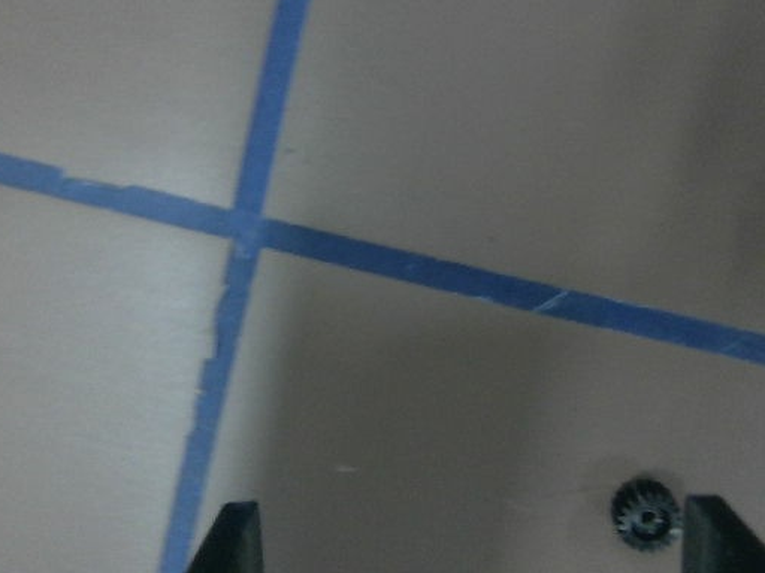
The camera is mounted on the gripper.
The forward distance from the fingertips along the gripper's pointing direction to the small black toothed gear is 2.9 in.
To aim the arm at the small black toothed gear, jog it 2.6 in right and 1.5 in down.
